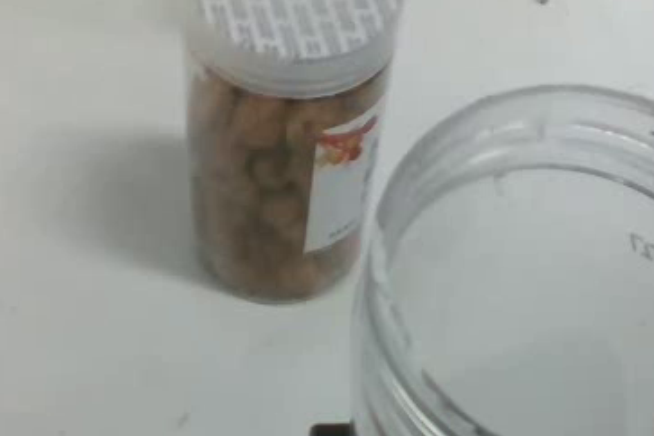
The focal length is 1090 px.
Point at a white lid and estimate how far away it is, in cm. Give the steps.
Location: (292, 4)
Endpoints: (184, 9), (399, 9)
Span in the image = 399 - 184 = 215 px
Actual span ≈ 6.0 cm
Depth = focal length · actual span / span in the image = 1090 · 6.0 / 215 = 30.4 cm
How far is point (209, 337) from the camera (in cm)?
38.7
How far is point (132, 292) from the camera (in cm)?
39.5
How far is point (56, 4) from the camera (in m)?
0.467
